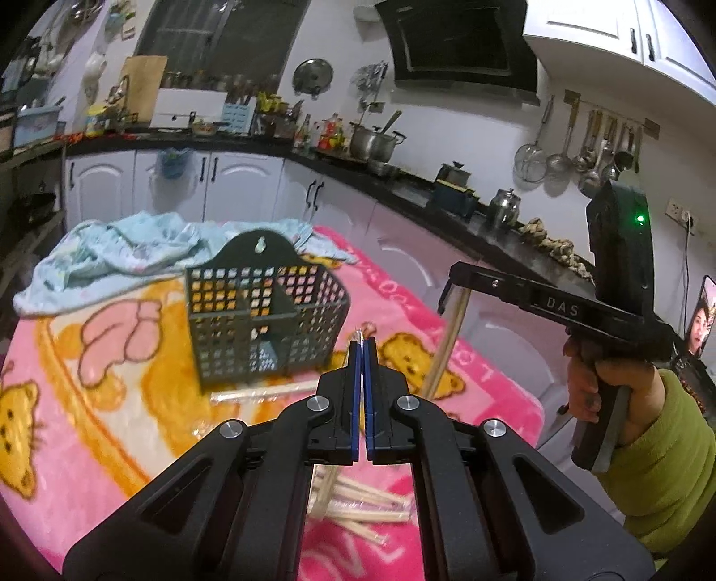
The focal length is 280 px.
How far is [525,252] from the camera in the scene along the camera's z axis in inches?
24.14

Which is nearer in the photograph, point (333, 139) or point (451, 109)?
point (451, 109)

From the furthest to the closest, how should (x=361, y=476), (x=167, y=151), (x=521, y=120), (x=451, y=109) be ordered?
(x=451, y=109) → (x=167, y=151) → (x=521, y=120) → (x=361, y=476)

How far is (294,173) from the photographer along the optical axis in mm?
1295

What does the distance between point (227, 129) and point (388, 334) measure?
172.8 centimetres

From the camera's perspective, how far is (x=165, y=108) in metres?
1.18

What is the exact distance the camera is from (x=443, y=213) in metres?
0.68

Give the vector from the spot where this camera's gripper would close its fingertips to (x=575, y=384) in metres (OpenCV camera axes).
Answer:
(0.164, 0.040, 0.019)

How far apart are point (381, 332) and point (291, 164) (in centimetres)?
117.3

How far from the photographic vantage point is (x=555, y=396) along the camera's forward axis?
43.5 centimetres

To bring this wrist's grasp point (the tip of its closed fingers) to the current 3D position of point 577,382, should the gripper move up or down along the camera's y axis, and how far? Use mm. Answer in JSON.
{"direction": "down", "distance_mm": 38}

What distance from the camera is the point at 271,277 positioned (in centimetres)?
32.2

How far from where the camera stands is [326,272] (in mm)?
347

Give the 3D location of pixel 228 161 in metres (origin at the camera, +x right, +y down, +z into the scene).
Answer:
(-0.662, -0.635, 1.207)

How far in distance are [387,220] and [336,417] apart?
2.510 ft

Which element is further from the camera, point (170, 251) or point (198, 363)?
point (170, 251)

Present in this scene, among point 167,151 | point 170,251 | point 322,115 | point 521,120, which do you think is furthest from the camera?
point 322,115

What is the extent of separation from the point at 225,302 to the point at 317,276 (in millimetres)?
122

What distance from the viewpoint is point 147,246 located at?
1.298 ft

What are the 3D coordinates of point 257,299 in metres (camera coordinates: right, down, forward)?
(-0.125, 0.018, 0.330)

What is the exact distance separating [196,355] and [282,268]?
14.6 cm

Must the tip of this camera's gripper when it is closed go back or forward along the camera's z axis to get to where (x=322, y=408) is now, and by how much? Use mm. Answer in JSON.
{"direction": "back", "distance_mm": 56}

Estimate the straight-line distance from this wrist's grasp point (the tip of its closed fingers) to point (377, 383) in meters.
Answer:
0.04

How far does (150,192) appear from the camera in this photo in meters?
1.03

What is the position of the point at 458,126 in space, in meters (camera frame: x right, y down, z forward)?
(0.497, -0.782, 1.135)

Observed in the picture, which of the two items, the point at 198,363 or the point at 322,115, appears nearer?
the point at 198,363

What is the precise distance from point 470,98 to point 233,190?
1306 millimetres
